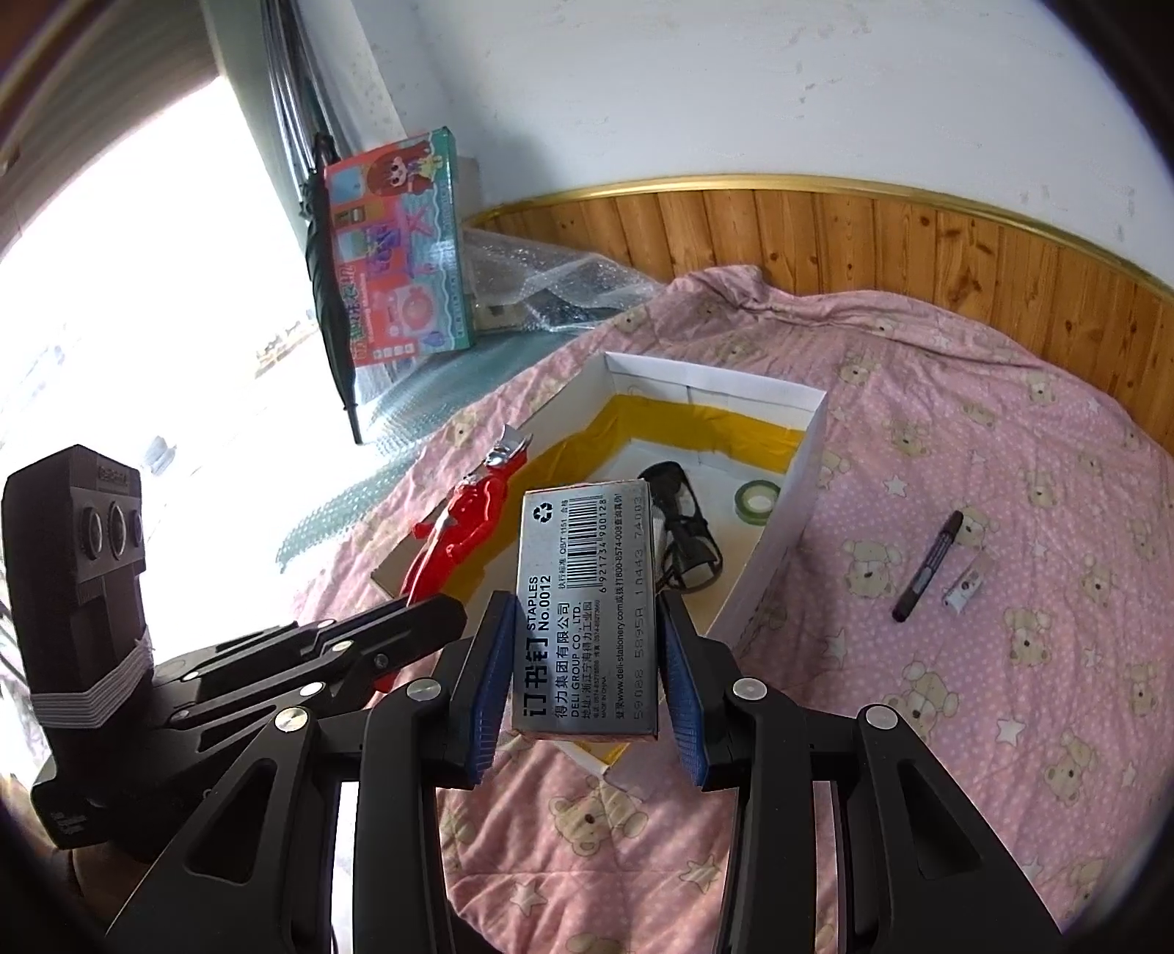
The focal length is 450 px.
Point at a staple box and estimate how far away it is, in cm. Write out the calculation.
Position in the image: (588, 610)
Opposite edges: (519, 609), (654, 609)
Apparent size = 654 - 519 = 135 px
Physical size: about 3.5 cm
Depth = focal length * physical size / apparent size = 450 * 3.5 / 135 = 11.7 cm
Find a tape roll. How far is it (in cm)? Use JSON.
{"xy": [758, 497], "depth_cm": 40.0}
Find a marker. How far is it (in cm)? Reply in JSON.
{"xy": [929, 566], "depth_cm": 28.9}
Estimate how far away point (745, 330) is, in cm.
61.2
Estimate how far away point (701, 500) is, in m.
0.428
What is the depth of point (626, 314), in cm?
64.9
